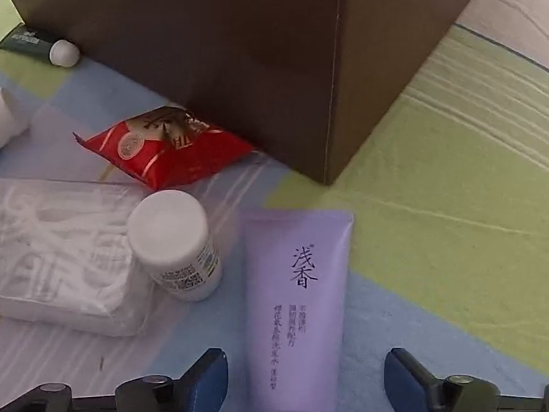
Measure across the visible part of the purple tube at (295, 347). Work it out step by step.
Physical size ≈ 2.8 cm
Edge pixels: (248, 347), (340, 347)
Size in pixels = 340 - 248 = 92 px
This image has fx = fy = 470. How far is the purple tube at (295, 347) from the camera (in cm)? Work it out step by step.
Distance from the camera = focal length * physical size / size in pixels = 470 * 2.8 / 92 = 14.3 cm
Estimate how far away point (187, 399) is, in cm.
9.5
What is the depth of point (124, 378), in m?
0.171
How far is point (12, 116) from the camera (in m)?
0.203
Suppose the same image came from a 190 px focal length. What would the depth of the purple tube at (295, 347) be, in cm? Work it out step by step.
Distance from the camera = focal length * physical size / size in pixels = 190 * 2.8 / 92 = 5.8 cm
